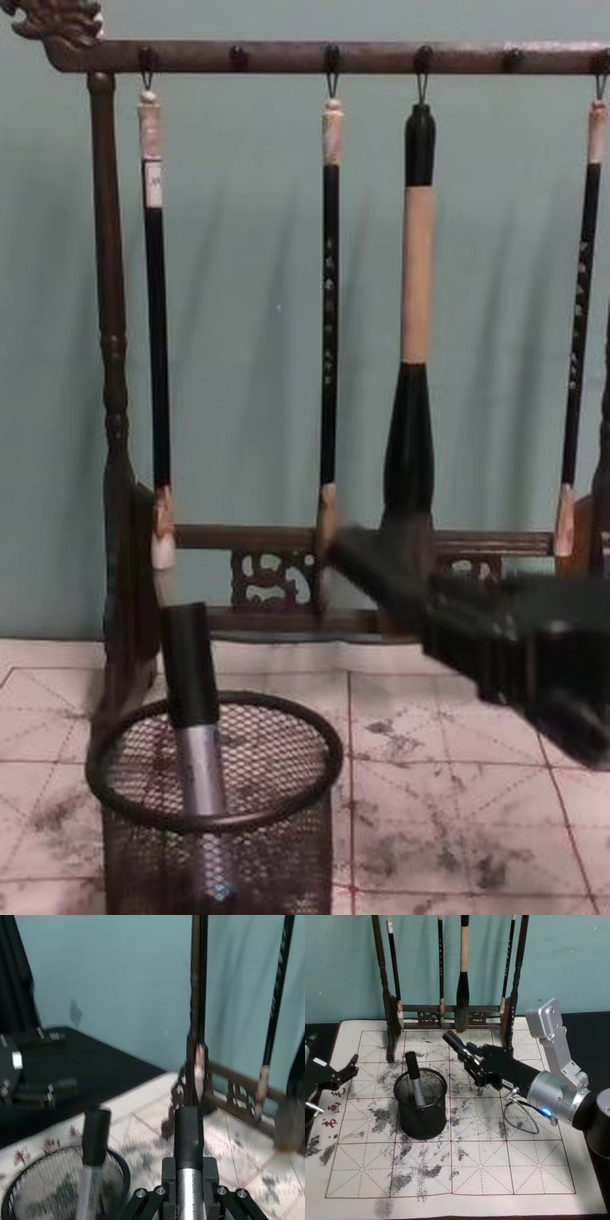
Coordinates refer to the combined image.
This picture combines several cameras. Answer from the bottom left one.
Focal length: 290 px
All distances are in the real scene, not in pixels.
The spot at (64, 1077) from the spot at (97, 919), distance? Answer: Best guess: 0.328 metres.
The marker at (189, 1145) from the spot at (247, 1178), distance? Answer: Best guess: 0.166 metres.
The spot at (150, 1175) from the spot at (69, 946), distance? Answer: Best guess: 0.586 metres.
